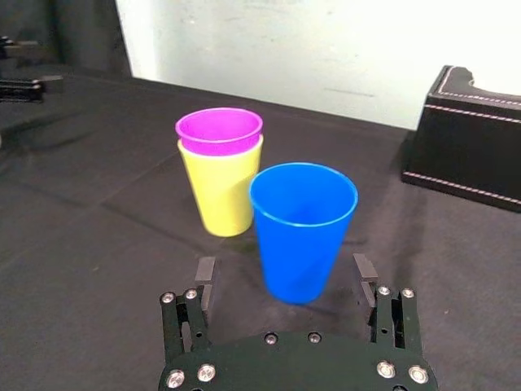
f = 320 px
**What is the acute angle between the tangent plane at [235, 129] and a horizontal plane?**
80 deg

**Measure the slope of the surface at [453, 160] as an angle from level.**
89 deg

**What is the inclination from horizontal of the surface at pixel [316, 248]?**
81 deg

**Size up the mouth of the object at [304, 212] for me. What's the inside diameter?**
6.0cm

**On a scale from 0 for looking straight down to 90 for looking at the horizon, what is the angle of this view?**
54 deg

